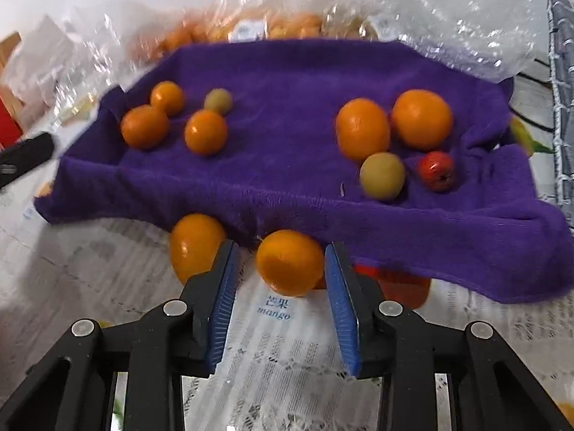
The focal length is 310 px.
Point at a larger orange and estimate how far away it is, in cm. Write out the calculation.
Pixel: (362, 124)
Edges: (336, 138), (387, 119)
Apparent size = sqrt((387 - 336)**2 + (138 - 119)**2) = 54 px
Physical size ~ 3.4 cm
Depth = focal length * physical size / apparent size = 310 * 3.4 / 54 = 19.5 cm
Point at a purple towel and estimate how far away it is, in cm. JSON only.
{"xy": [485, 235], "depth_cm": 11.6}
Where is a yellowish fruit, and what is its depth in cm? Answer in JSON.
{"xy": [382, 174], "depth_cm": 16.5}
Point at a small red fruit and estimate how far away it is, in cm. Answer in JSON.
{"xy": [435, 169], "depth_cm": 16.5}
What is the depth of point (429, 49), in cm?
24.6
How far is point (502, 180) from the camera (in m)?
0.151
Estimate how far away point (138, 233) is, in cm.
19.3
